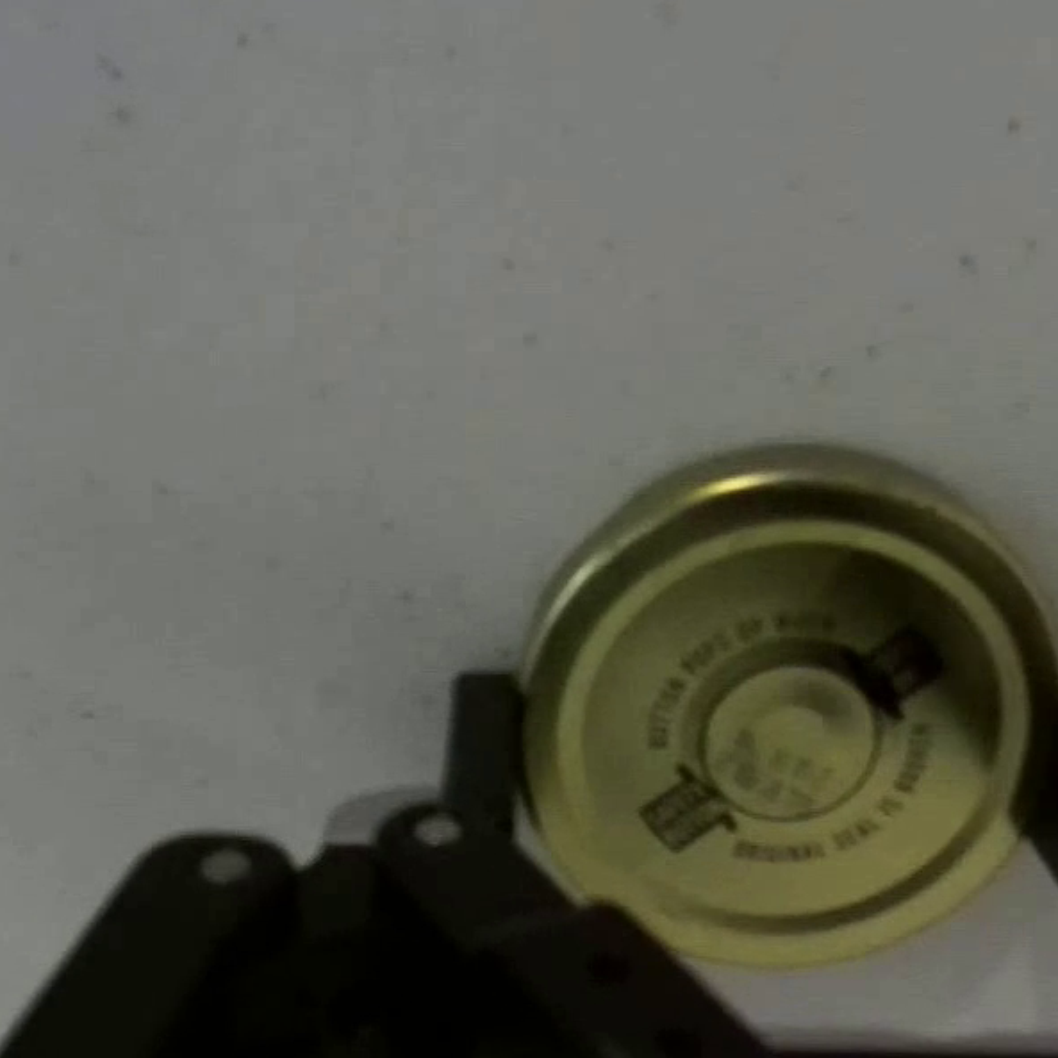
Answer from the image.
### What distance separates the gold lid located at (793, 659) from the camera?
5.9 inches

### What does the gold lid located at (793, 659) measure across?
2.4 inches

